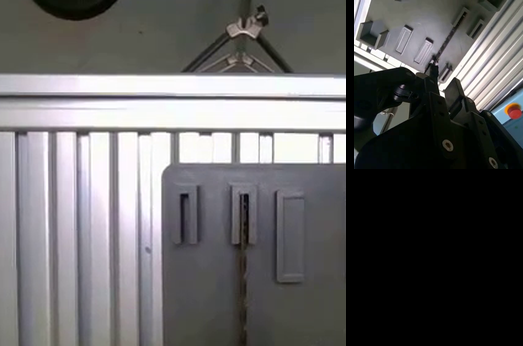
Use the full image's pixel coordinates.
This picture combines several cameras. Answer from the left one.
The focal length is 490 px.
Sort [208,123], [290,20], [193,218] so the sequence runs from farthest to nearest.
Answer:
[290,20], [208,123], [193,218]

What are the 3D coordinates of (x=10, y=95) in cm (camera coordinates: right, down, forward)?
(-10.3, -4.9, 33.3)

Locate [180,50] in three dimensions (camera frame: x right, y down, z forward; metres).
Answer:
(0.020, -0.277, 1.136)

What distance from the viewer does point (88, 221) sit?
32.7 cm

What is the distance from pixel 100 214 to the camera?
325 millimetres

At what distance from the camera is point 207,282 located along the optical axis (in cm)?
30.8

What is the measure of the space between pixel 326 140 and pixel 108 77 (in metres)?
0.15

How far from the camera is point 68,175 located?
328mm

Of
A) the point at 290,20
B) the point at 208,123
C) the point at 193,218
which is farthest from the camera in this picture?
the point at 290,20

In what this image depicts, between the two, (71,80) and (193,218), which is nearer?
(193,218)

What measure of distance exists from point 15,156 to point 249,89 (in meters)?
0.16

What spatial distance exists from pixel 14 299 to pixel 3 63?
961mm

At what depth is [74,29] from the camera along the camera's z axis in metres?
1.17

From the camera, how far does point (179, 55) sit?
3.728ft

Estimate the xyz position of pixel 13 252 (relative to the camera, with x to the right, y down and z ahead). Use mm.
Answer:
(-103, 53, 329)

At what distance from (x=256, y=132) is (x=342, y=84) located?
6.5 cm

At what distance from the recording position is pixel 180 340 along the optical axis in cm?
30.8

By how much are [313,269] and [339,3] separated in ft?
3.15

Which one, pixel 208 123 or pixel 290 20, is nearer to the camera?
pixel 208 123

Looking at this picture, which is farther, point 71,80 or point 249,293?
point 71,80

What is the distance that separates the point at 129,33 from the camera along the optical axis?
1.15 metres

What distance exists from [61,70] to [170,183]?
0.92 metres

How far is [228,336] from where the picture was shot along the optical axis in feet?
1.00
